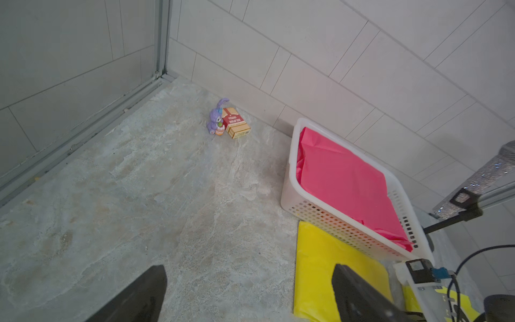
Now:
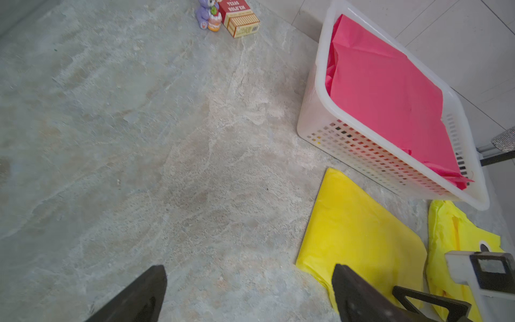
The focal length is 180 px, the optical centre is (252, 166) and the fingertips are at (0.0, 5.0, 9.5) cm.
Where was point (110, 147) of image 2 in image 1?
[143, 221]
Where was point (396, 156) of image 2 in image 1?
[352, 225]
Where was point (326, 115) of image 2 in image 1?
[299, 195]
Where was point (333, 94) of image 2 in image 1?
[302, 180]
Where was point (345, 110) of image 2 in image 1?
[311, 193]
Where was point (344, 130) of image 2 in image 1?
[313, 206]
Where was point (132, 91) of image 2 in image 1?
[161, 179]
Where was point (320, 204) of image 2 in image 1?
[301, 254]
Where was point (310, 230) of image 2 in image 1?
[298, 279]
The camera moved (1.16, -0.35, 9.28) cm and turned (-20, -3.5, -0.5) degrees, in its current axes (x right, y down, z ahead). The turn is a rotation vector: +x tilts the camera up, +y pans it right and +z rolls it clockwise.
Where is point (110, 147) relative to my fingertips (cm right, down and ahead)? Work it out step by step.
In image 1: (143, 221)
Lens distortion: small
Corrected for the turn = (143, 221) rotated by (20, 3.5, 0.5) degrees = (161, 155)
Shift in x = 161 − 110 = 51 px
Pixels from centre = 161 − 252 = -91 px
Depth = (focal length × move right − pixels from centre × move ahead) / shift = (180 × 1.16 − (-91) × 9.28) / 51 = (208.8 − (-844.48)) / 51 = 1053.28 / 51 = 20.7 cm
Right of the camera ≈ -16.3 cm
Down from the camera ≈ -2.0 cm
Offset = (right, down, depth) − fingertips = (-16.3, -2.0, 20.7) − (0.0, 5.0, 9.5) = (-16.3, -7.0, 11.2) cm
Between the fingers? no
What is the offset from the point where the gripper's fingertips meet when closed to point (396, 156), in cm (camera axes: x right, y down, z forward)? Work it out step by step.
In image 1: (352, 225)
Lens distortion: small
Corrected for the turn = (352, 225) rotated by (20, 3.5, 0.5) degrees = (361, 162)
Shift in x = 361 − 396 = -35 px
Pixels from centre = 361 − 252 = 109 px
Depth = (focal length × move right − pixels from centre × move ahead) / shift = (180 × 1.16 − 109 × 9.28) / (-35) = (208.8 − 1011.52) / (-35) = -802.72 / (-35) = 22.9 cm
Right of the camera ≈ 18.5 cm
Down from the camera ≈ -1.2 cm
Offset = (right, down, depth) − fingertips = (18.5, -1.2, 22.9) − (0.0, 5.0, 9.5) = (18.5, -6.2, 13.4) cm
Between the fingers? no
